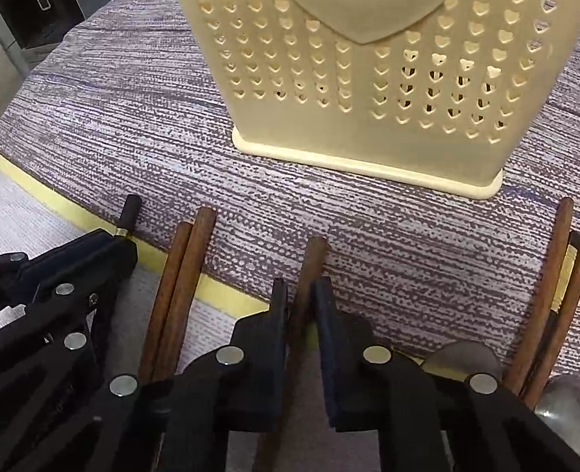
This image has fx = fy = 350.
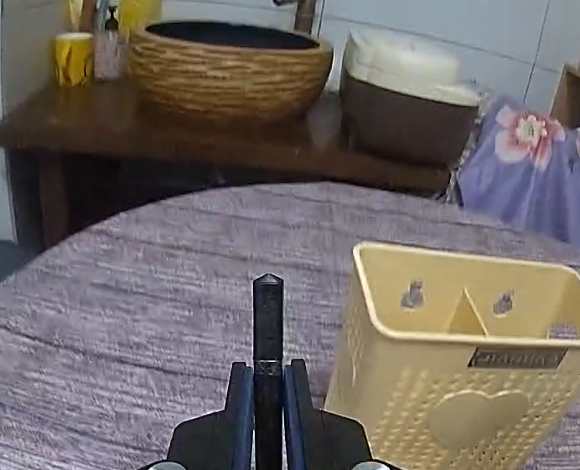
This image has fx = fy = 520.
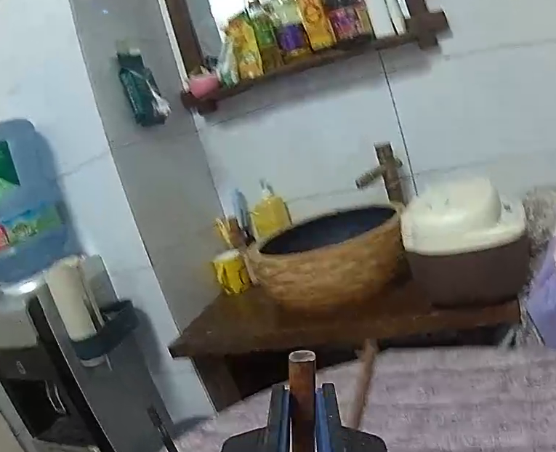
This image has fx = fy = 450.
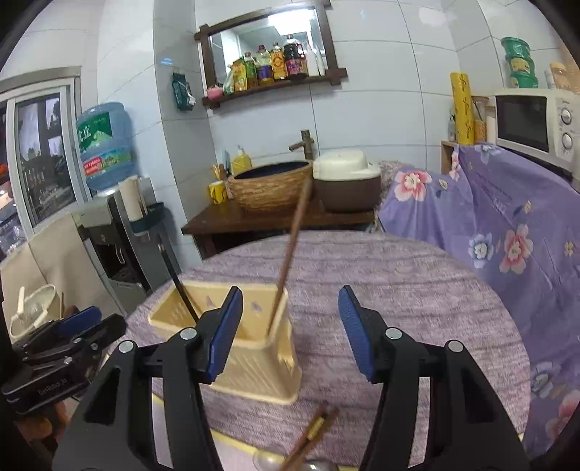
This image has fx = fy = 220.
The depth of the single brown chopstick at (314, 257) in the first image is 5 inches.
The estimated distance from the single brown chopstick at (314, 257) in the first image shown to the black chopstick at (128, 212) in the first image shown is 4 inches.
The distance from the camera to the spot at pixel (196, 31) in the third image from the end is 40 inches.
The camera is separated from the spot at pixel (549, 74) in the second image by 48 inches.
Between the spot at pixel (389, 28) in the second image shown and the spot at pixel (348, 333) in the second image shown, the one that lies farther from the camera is the spot at pixel (389, 28) in the second image shown.
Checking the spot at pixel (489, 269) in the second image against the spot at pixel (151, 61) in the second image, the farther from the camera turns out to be the spot at pixel (151, 61) in the second image.
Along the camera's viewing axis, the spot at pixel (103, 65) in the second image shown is 40 inches out.
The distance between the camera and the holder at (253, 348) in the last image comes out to 6 inches.
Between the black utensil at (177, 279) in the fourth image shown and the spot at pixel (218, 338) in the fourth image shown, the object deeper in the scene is the black utensil at (177, 279) in the fourth image shown.
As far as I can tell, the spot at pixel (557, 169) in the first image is 5 inches from the camera.
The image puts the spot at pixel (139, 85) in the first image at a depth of 8 inches.
